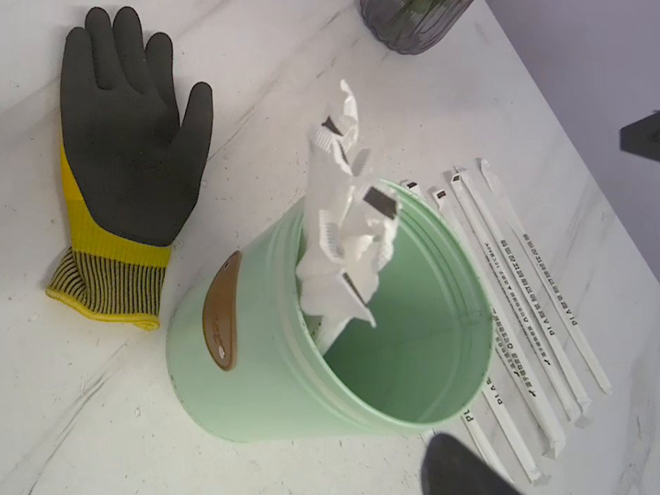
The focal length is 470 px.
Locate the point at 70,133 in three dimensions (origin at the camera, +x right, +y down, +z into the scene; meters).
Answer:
(-0.176, -0.072, 0.289)

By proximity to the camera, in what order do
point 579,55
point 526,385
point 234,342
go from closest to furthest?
point 234,342 < point 526,385 < point 579,55

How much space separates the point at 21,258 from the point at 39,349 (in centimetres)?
5.5

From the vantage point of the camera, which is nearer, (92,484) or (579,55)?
(92,484)

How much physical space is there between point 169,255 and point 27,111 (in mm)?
142

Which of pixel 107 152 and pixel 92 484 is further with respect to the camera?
pixel 107 152

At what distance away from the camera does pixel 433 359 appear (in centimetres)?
25.0

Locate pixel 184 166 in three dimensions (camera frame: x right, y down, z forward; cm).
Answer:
(-10.4, -5.4, 32.7)

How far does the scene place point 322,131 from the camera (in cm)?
16.2

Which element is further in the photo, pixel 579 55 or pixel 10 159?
pixel 579 55

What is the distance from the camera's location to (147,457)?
28.0 centimetres

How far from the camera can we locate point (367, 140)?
494mm

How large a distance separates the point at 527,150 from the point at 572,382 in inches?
9.94

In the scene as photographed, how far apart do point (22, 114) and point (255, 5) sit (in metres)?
0.270

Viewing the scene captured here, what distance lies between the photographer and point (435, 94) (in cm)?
58.8

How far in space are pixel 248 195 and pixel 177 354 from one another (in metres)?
0.143

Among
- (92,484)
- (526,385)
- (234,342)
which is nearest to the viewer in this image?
(234,342)

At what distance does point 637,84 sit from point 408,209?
0.602m

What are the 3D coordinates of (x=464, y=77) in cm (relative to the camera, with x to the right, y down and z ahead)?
(15.4, -19.7, 63.4)

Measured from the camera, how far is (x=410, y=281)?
0.259m

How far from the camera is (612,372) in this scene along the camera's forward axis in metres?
0.577

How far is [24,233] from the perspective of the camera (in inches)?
10.59

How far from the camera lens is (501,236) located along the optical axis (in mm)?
553
